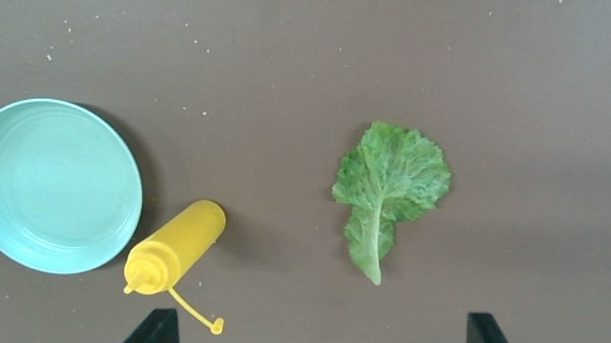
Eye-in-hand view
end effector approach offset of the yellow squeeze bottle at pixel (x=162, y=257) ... 24.2 centimeters
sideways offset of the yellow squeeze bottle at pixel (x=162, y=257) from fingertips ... left by 15.2 centimeters
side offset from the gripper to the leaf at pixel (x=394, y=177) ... right by 5.2 centimeters
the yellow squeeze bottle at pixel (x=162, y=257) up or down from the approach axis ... down
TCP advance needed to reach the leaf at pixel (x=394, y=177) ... 35.9 centimeters
